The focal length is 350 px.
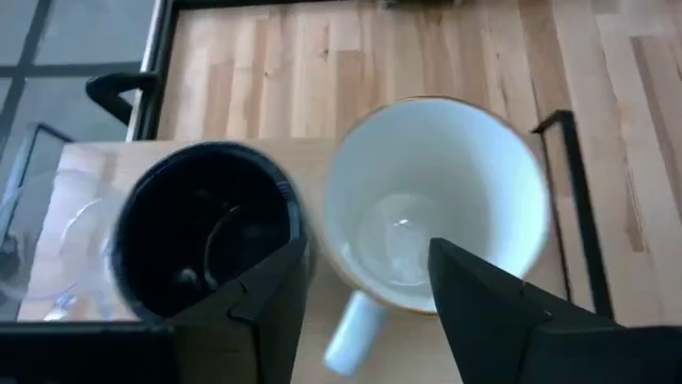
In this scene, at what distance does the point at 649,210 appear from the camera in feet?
1.261

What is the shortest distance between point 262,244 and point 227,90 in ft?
0.968

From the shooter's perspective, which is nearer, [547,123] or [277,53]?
[547,123]

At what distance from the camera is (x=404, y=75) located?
0.455m

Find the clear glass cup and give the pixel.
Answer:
(43, 251)

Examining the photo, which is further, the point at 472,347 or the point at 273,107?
the point at 273,107

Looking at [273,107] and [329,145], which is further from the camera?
[273,107]

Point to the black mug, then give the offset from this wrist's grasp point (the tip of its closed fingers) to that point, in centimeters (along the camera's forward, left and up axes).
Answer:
[204,228], offset (14.1, 11.2, -0.6)

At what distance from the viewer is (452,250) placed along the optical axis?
0.093 metres

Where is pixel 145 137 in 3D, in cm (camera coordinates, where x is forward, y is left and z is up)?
(44.8, 25.9, 7.6)

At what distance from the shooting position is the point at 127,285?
0.171 meters

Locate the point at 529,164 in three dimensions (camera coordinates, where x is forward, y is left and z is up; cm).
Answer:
(14.7, -7.9, 1.3)

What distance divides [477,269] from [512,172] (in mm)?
90

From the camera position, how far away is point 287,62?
0.474 meters

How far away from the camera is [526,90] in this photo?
43.8 centimetres

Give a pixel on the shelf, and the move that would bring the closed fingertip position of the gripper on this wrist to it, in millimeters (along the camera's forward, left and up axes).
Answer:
(91, 176), offset (176, 221, 34)

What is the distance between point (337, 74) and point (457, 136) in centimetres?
33.4

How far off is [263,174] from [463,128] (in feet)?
0.351

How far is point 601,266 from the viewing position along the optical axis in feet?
0.679

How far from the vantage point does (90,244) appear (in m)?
0.273
